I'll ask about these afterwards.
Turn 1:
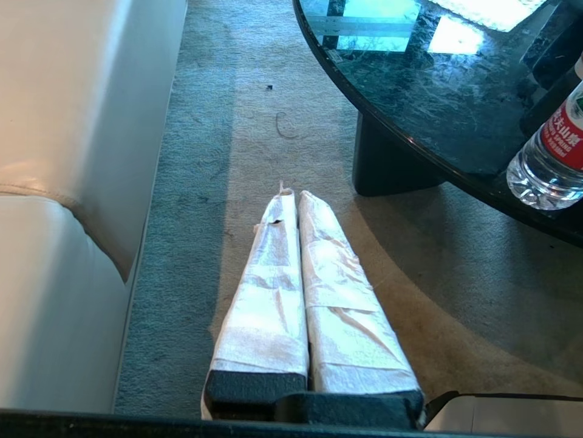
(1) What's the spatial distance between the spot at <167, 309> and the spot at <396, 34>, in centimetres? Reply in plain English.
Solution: The 3D distance between the spot at <167, 309> and the spot at <396, 34> comes to 61.1 cm.
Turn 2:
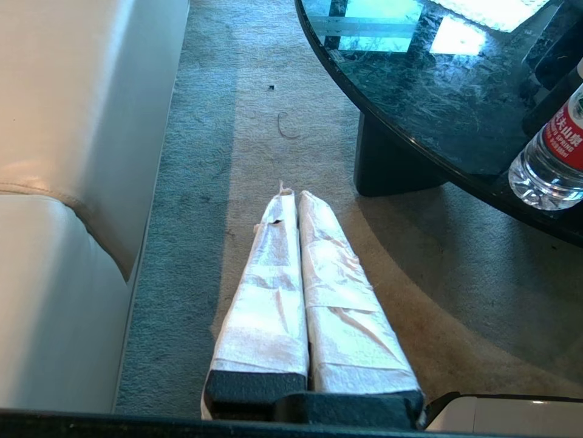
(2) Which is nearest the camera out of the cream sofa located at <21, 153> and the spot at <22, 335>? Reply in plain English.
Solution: Out of the cream sofa located at <21, 153> and the spot at <22, 335>, closest to the camera is the spot at <22, 335>.
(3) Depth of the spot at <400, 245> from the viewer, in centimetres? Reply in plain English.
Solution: The depth at the spot at <400, 245> is 87.7 cm.
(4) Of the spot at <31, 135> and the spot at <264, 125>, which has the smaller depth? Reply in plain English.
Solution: For the spot at <31, 135> versus the spot at <264, 125>, closer to the camera is the spot at <31, 135>.
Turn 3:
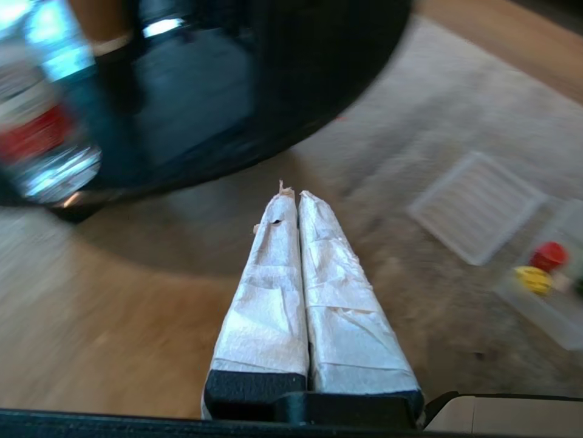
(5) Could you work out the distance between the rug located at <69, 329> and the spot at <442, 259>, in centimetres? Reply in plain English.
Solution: In the real scene, the rug located at <69, 329> and the spot at <442, 259> are separated by 77.1 cm, point to point.
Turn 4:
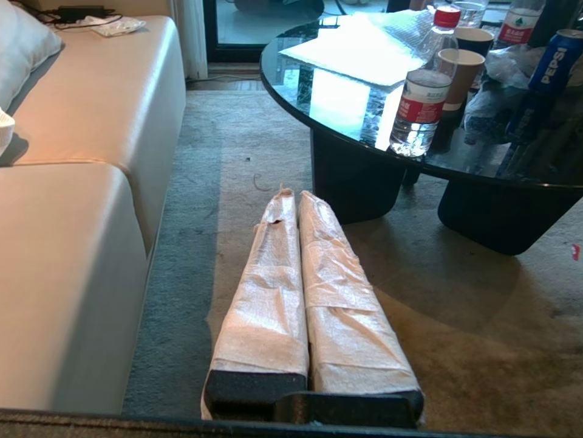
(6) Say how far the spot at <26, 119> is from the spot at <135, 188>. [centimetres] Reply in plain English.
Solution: The vector from the spot at <26, 119> to the spot at <135, 188> has a length of 25.1 cm.
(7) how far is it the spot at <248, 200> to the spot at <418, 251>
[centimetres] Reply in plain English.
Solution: The 3D distance between the spot at <248, 200> and the spot at <418, 251> comes to 52.8 cm.
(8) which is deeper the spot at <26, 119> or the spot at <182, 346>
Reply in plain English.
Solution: In this photo, of the spot at <26, 119> and the spot at <182, 346>, the more distant one is the spot at <182, 346>.
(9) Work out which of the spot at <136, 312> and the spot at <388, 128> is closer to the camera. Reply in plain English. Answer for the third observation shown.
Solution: For the spot at <136, 312> versus the spot at <388, 128>, closer to the camera is the spot at <136, 312>.
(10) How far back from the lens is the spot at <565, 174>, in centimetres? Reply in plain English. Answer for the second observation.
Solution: The camera sees the spot at <565, 174> at a depth of 34.7 cm.
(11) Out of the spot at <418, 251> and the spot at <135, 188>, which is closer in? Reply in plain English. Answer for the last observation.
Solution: Between the spot at <418, 251> and the spot at <135, 188>, the one closer to the camera is the spot at <135, 188>.
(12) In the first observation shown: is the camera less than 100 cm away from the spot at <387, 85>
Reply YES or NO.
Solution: YES.
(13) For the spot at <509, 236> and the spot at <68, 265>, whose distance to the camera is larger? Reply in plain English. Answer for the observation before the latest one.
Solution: Of the spot at <509, 236> and the spot at <68, 265>, the more remote from the camera is the spot at <509, 236>.
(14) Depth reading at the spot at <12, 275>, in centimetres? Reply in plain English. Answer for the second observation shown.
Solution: The z-distance from the camera to the spot at <12, 275> is 33.2 cm.
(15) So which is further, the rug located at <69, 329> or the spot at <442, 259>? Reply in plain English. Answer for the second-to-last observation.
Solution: Of the rug located at <69, 329> and the spot at <442, 259>, the camera is farther from the spot at <442, 259>.
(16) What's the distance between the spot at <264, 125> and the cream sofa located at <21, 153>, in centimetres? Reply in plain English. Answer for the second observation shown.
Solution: The spot at <264, 125> and the cream sofa located at <21, 153> sit about 69.1 cm from each other.
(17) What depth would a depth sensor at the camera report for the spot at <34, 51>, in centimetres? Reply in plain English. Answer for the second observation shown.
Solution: The range from the camera to the spot at <34, 51> is 46.9 cm.
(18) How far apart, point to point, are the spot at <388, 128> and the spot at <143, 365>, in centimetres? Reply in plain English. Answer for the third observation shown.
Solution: The spot at <388, 128> and the spot at <143, 365> sit about 80.1 cm from each other.
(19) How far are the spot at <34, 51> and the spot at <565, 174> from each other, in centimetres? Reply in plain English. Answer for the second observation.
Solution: As the crow flies, the spot at <34, 51> to the spot at <565, 174> is 59.1 cm.
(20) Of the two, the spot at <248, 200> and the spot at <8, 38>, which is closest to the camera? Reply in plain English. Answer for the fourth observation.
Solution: Comparing the spot at <248, 200> with the spot at <8, 38>, the nearer to the camera is the spot at <8, 38>.
